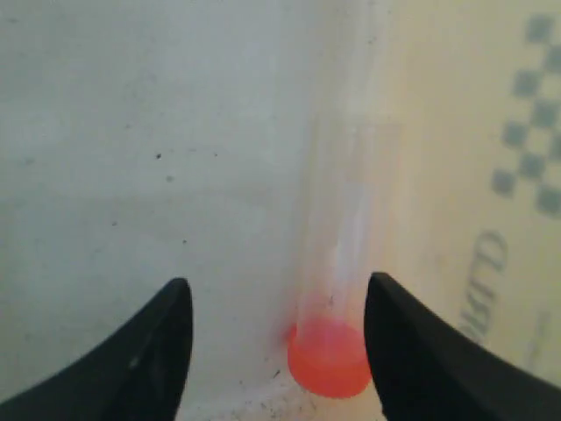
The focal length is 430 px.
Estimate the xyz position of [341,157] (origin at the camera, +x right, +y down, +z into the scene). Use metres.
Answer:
(0.023, -0.013, 0.159)

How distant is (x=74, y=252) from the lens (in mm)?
142

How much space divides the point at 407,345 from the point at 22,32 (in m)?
0.128

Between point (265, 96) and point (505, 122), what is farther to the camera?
point (265, 96)

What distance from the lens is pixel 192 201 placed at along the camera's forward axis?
5.88 inches

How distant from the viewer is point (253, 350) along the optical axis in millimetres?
179

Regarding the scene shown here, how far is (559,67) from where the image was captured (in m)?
0.098

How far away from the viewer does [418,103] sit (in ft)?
0.467

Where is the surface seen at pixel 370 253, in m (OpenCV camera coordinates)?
(0.036, 0.024, 0.173)

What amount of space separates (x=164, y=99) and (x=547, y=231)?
0.112 meters

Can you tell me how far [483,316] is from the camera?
0.409 feet

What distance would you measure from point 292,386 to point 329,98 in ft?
0.410

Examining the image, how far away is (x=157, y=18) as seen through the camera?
0.128 m

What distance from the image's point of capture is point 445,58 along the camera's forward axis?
0.130 metres

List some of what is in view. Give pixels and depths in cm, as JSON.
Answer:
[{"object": "orange-red cap", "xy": [328, 355], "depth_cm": 16.8}]

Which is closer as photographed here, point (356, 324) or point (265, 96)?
point (265, 96)

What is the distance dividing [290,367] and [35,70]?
13.5 centimetres

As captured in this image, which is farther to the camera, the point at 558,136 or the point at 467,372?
the point at 558,136
